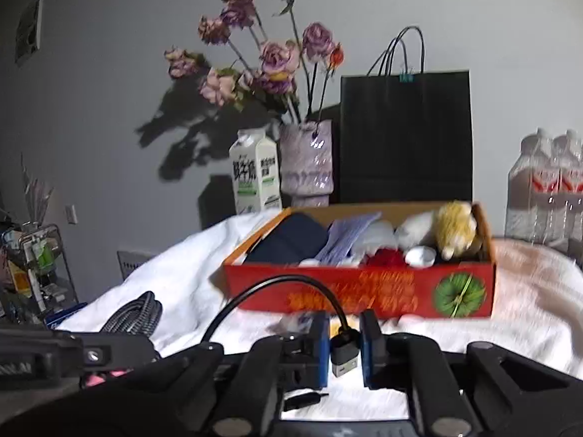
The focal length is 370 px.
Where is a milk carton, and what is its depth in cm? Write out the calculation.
Location: (253, 175)
Edge pixels: (232, 172), (278, 168)
Apparent span = √((278 − 232)² + (172 − 168)²) = 46 px
Physical span ≈ 9.8 cm
Depth = focal length × physical span / apparent span = 370 × 9.8 / 46 = 78.8 cm
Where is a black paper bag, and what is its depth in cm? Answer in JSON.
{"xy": [406, 135], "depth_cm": 66.5}
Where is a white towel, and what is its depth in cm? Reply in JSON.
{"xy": [568, 321], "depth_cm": 34.8}
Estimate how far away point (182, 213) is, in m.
1.079
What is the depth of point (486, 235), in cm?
44.5
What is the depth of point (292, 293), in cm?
44.1
